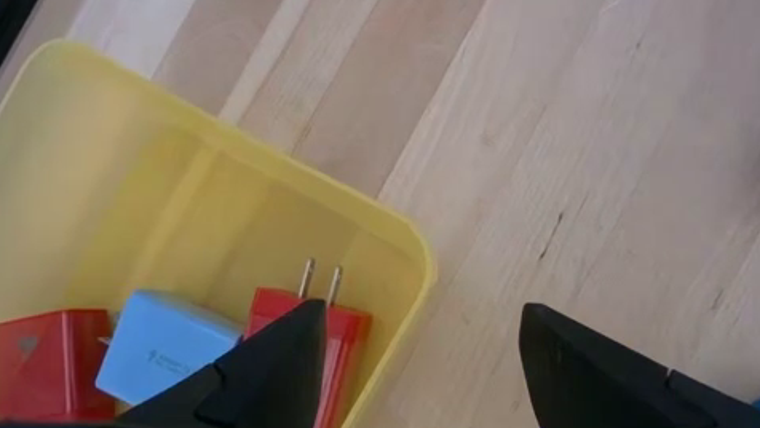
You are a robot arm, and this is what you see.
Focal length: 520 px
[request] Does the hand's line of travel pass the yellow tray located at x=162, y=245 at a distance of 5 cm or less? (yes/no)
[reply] No
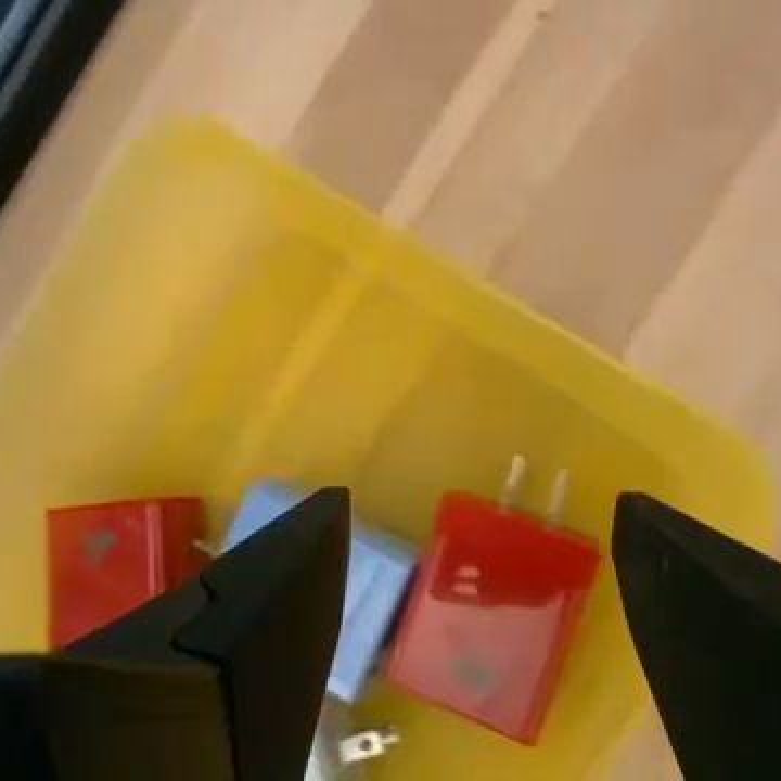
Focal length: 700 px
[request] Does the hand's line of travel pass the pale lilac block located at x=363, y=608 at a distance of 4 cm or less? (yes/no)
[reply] No
